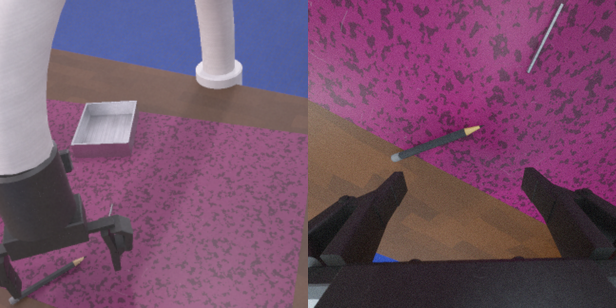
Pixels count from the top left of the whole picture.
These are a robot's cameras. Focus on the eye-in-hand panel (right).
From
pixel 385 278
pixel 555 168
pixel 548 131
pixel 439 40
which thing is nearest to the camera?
pixel 385 278

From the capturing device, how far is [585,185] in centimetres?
15.3

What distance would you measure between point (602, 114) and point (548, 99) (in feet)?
0.175

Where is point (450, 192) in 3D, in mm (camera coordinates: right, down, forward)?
(-15, 50, 162)

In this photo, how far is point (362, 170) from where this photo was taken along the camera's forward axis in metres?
0.147

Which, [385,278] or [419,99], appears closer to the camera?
[385,278]

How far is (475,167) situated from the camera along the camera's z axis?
0.466 ft

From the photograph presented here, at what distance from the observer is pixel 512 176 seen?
147 mm

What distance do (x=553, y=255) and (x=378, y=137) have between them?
0.353 meters

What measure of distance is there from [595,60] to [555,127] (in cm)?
5.2

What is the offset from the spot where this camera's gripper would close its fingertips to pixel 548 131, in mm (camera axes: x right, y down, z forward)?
(82, -44, 10)

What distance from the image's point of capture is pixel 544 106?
0.359ft

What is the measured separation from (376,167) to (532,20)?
190mm

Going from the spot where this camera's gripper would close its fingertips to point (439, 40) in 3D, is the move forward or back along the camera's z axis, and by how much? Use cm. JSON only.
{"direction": "back", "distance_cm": 2.2}

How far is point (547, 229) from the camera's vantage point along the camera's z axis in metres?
0.198

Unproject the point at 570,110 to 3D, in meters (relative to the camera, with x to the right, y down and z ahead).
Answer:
(0.096, -0.039, 0.111)

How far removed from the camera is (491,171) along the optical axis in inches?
5.67

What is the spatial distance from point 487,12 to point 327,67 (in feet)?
0.410

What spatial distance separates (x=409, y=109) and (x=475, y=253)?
274 millimetres

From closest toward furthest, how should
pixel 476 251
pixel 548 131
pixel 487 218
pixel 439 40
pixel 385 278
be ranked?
pixel 385 278 → pixel 439 40 → pixel 548 131 → pixel 487 218 → pixel 476 251

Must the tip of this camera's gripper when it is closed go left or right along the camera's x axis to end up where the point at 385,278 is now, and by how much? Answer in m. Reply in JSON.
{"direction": "left", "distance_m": 0.023}

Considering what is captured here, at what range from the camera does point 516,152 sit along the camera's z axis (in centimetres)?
13.2

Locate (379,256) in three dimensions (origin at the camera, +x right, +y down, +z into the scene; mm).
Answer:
(-1337, 1668, 2033)

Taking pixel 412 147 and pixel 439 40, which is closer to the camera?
pixel 439 40

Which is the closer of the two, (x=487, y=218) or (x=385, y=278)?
(x=385, y=278)

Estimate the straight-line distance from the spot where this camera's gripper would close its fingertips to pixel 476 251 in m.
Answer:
0.204

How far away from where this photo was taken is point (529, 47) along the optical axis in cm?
9.0
